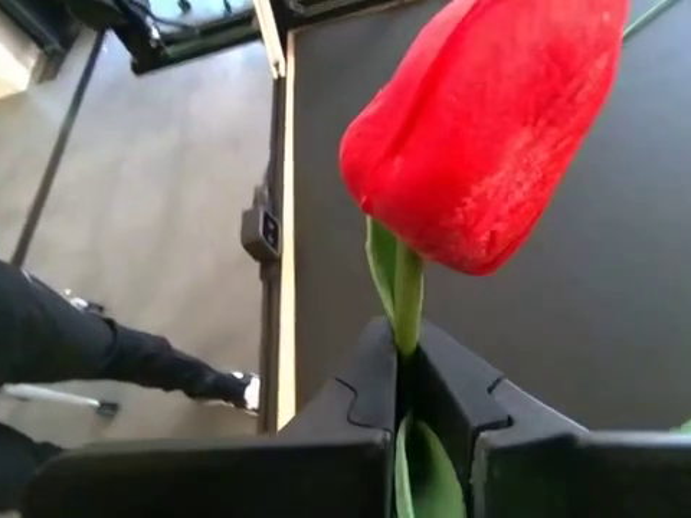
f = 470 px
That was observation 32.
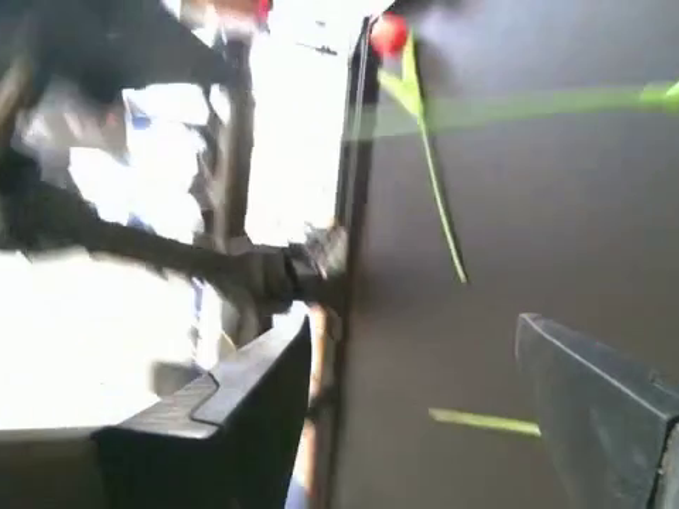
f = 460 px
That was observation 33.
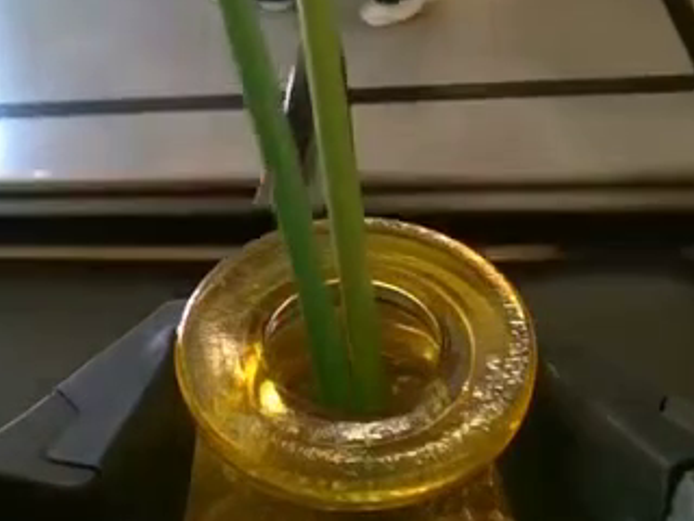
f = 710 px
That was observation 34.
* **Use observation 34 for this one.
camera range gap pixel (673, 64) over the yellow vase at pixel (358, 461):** 169.7 centimeters.
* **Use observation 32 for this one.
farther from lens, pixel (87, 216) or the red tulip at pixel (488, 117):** Pixel (87, 216).
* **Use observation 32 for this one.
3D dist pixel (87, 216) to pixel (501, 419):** 237.6 centimeters.
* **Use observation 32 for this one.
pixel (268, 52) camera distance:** 75.2 centimeters.
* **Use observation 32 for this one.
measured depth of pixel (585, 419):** 37.2 centimeters.
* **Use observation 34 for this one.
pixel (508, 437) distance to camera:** 8.1 centimeters.
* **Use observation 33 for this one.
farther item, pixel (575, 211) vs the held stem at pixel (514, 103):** The held stem at pixel (514, 103).
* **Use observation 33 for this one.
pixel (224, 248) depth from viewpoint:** 57.8 centimeters.
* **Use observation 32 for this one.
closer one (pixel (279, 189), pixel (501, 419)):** Pixel (501, 419).
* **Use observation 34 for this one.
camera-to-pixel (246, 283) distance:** 9.5 centimeters.
